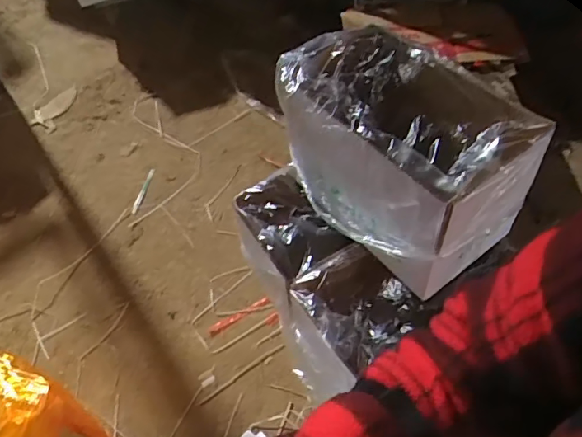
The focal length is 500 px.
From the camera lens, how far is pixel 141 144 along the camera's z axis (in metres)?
2.257

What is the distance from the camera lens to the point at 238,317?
164.1 cm

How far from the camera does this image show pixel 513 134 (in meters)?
0.802

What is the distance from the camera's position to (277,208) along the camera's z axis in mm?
1123

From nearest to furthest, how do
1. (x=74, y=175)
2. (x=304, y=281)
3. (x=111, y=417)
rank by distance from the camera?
(x=304, y=281) < (x=111, y=417) < (x=74, y=175)

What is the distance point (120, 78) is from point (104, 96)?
18.2 cm

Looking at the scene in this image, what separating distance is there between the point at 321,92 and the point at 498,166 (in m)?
0.323

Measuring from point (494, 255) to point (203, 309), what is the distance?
947 mm

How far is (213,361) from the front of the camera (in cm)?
155.5

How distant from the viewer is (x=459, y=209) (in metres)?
0.750

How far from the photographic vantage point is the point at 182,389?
4.946ft

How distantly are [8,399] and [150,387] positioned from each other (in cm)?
50.4

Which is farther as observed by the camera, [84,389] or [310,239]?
[84,389]

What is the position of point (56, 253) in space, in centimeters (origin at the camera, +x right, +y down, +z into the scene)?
(-90.9, 13.6, 194.8)

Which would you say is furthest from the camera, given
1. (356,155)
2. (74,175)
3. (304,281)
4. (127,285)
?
(74,175)

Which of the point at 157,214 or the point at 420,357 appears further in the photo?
the point at 157,214

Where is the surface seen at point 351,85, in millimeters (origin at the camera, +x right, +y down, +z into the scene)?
(111, -245, 925)

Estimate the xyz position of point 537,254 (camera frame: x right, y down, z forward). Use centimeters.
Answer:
(15.4, 2.2, 31.5)

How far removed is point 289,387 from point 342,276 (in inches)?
24.47

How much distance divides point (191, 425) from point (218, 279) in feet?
1.567

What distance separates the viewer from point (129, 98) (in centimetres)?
261.6

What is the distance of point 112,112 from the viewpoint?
8.352 ft

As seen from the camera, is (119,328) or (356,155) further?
(119,328)
